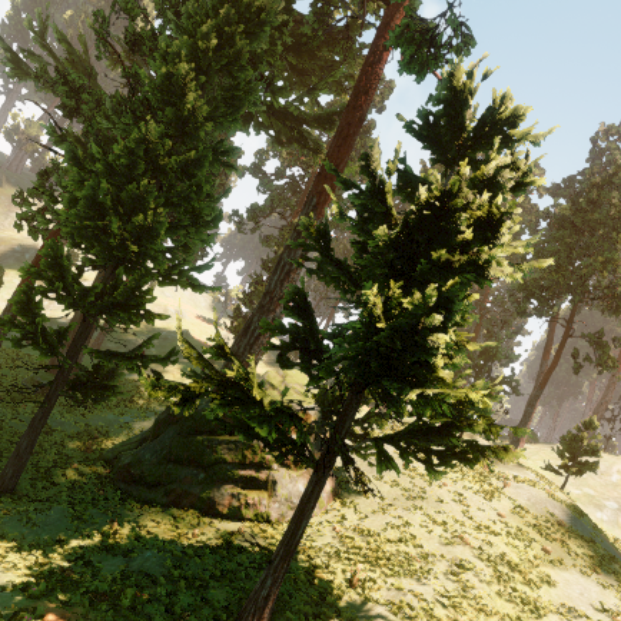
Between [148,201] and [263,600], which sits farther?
[148,201]

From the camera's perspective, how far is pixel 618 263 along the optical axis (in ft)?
110

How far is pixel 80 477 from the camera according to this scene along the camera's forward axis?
806 inches

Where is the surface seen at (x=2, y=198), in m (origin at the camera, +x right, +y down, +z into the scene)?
(-44.85, -15.88, 68.45)

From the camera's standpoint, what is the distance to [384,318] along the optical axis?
975 centimetres

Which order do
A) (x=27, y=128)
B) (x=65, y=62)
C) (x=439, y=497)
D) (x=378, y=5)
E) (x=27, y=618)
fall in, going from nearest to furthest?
1. (x=27, y=618)
2. (x=439, y=497)
3. (x=65, y=62)
4. (x=378, y=5)
5. (x=27, y=128)

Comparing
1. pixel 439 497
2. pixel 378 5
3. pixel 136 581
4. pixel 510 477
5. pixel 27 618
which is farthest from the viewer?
pixel 378 5

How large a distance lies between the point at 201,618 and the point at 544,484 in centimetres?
2370

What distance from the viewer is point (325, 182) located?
23308 millimetres

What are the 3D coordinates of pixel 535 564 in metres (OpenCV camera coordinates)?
(9.09, 10.29, 17.52)

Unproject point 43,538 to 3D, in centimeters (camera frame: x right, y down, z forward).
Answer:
(-911, 783, 1485)

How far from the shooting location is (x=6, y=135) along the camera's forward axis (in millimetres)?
75805

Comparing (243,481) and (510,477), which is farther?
(510,477)

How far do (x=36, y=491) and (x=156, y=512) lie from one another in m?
5.38

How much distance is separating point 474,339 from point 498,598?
4406 cm

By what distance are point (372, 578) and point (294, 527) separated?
535 centimetres

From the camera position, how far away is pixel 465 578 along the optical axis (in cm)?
1569

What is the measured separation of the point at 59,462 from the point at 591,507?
35789 mm

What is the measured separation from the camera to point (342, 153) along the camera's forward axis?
23442 mm

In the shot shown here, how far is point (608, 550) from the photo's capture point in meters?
21.6

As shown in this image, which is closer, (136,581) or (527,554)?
(136,581)

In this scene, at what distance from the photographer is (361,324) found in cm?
994

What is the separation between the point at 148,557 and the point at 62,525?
161 inches
